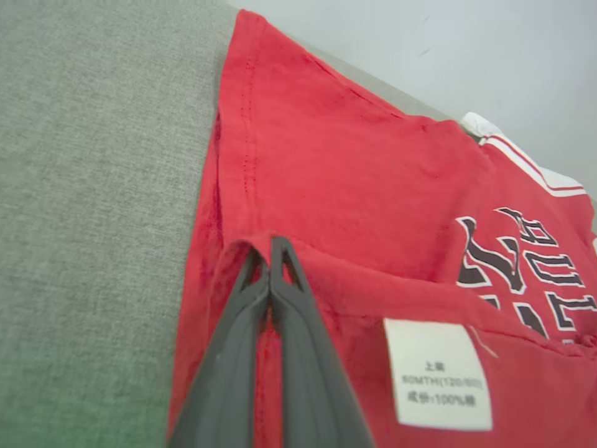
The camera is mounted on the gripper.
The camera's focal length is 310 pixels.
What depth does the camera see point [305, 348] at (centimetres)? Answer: approximately 6.5 cm
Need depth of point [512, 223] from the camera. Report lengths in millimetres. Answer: approximately 235 mm
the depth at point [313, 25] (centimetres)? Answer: approximately 40.0 cm
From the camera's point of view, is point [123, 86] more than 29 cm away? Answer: nope
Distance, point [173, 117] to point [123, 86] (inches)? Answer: approximately 1.1 in
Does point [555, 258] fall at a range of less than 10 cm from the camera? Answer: nope
